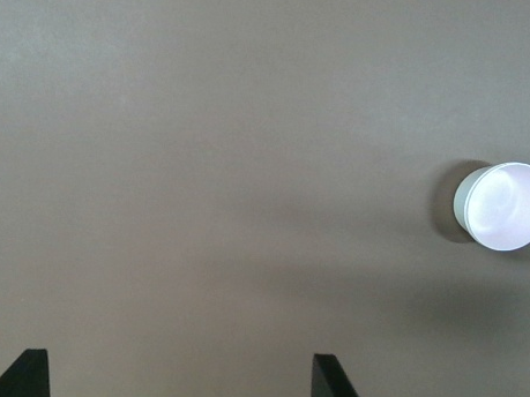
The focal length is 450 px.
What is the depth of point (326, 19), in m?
0.576
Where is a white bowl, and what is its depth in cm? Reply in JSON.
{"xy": [504, 202], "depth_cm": 61.5}
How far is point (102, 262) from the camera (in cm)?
61.9
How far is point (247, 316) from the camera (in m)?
0.648
